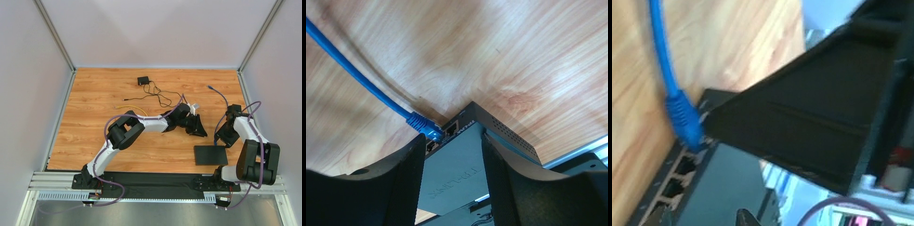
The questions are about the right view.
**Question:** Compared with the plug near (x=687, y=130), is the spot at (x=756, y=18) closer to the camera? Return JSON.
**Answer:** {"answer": false}

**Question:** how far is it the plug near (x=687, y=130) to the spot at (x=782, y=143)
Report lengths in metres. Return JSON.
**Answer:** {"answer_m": 0.053}

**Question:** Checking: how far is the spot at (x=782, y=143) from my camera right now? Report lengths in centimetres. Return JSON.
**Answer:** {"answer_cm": 18.5}

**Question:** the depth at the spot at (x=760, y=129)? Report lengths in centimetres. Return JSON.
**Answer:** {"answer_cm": 19.0}

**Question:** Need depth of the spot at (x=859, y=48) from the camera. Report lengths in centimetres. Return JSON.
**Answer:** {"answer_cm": 17.5}

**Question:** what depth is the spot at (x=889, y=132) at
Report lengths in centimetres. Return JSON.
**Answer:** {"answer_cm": 17.0}

